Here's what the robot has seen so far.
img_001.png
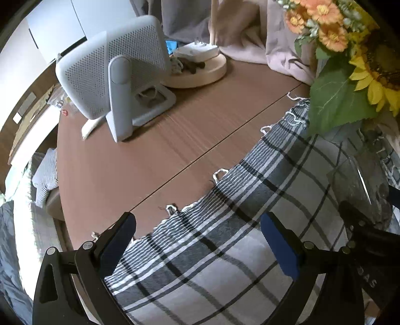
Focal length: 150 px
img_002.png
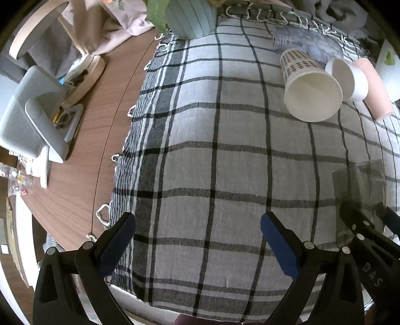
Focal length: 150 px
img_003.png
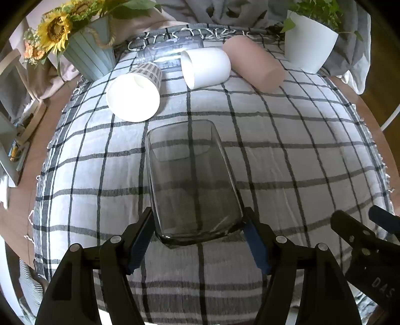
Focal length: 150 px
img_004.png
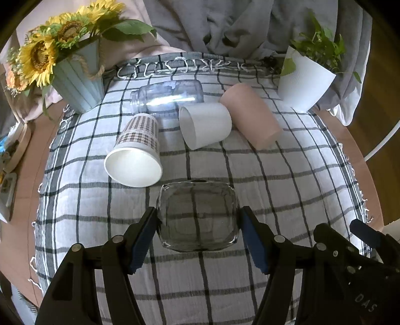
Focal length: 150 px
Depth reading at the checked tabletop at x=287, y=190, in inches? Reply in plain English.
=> The depth is 8.6 inches.
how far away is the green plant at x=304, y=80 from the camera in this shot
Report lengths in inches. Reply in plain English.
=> 9.7 inches or so.
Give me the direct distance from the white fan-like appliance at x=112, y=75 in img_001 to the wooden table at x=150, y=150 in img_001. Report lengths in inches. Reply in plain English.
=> Roughly 5.2 inches in a straight line.
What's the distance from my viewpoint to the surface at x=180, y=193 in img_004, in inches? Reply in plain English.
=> The surface at x=180, y=193 in img_004 sits about 4.1 inches away.
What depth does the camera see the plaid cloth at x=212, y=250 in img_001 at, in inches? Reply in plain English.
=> 6.3 inches or so.
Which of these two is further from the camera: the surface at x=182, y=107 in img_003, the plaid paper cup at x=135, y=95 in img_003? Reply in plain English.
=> I'd go with the surface at x=182, y=107 in img_003.
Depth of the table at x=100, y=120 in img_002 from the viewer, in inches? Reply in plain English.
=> The camera is 9.2 inches from the table at x=100, y=120 in img_002.
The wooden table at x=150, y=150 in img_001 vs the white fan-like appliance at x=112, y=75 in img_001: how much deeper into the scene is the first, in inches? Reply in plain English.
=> 3.8 inches more distance.
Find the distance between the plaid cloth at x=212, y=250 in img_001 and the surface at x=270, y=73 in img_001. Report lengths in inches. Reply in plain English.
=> Roughly 16.5 inches in a straight line.
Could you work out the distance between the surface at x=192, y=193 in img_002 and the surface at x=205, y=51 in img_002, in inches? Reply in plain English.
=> I get 9.5 inches.
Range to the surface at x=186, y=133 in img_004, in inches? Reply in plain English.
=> It's about 9.2 inches away.
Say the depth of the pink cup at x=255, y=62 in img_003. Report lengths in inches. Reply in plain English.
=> 7.1 inches from the camera.
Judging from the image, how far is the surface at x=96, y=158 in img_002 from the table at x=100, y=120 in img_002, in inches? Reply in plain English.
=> They're about 3.1 inches apart.
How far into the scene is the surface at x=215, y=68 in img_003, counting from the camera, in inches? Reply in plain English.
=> The depth is 7.3 inches.
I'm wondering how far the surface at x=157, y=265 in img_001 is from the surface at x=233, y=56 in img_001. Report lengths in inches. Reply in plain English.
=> The distance is about 19.8 inches.
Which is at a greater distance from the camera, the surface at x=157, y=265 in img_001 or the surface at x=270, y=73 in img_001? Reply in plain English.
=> The surface at x=270, y=73 in img_001.
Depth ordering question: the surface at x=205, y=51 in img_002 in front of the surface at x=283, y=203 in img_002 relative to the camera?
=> no
